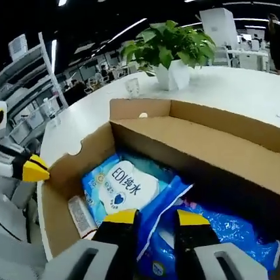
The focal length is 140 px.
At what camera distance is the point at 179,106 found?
0.292 m

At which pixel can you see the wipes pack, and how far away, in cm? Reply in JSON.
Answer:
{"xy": [119, 187], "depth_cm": 17.4}

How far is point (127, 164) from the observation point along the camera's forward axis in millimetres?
210

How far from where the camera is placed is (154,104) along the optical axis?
28.6 cm

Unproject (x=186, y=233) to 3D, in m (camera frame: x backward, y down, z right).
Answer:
(-0.067, 0.057, 0.027)

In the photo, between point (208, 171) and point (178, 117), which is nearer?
point (208, 171)

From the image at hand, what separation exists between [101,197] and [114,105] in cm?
15.2

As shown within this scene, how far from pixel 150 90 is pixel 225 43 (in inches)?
199.48

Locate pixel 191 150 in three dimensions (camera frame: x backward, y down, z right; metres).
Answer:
(-0.122, 0.010, 0.047)

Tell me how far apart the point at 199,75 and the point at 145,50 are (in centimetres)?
38.9

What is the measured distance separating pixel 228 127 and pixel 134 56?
1.516 feet

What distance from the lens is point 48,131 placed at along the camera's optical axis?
0.841 meters

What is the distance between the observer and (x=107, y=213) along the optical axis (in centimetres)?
15.0

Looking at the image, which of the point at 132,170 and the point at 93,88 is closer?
the point at 132,170

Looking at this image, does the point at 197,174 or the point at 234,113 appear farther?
the point at 234,113

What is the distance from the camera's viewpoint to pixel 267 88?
1.112 ft

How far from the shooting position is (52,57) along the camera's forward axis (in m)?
3.759

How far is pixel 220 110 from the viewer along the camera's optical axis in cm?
21.7
